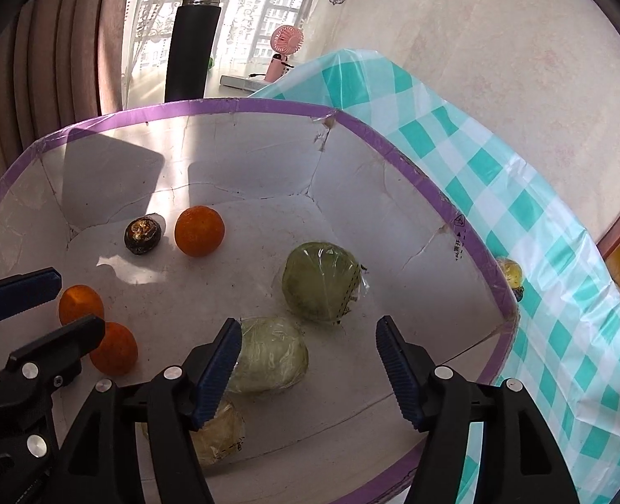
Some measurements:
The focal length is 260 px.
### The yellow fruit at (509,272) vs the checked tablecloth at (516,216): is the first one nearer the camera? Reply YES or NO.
YES

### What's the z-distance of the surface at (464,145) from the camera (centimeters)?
Seen from the camera, the surface at (464,145) lies at a depth of 39.4 centimeters.

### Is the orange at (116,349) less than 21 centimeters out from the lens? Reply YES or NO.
YES

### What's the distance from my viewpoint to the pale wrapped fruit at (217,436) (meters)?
In this image, the depth of the pale wrapped fruit at (217,436) is roughly 0.110 meters.

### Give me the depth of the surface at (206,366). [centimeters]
The z-distance from the camera to the surface at (206,366) is 8.0 centimeters.

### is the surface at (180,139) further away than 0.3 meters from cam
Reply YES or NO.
NO

